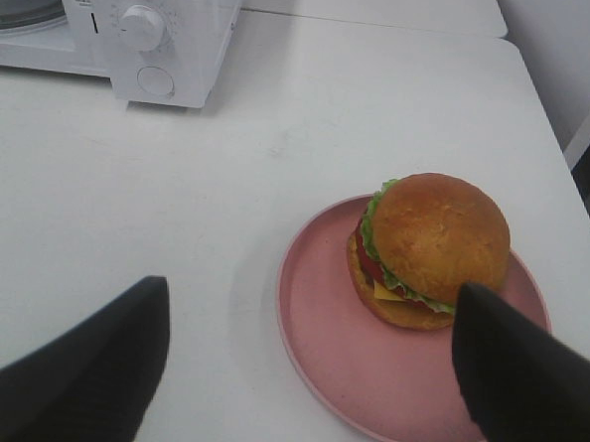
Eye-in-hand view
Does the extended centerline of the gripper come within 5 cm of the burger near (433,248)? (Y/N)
N.
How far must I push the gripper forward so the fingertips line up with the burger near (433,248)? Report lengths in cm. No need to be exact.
Approx. 19 cm.
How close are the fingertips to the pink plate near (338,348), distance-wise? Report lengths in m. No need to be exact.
0.25 m.
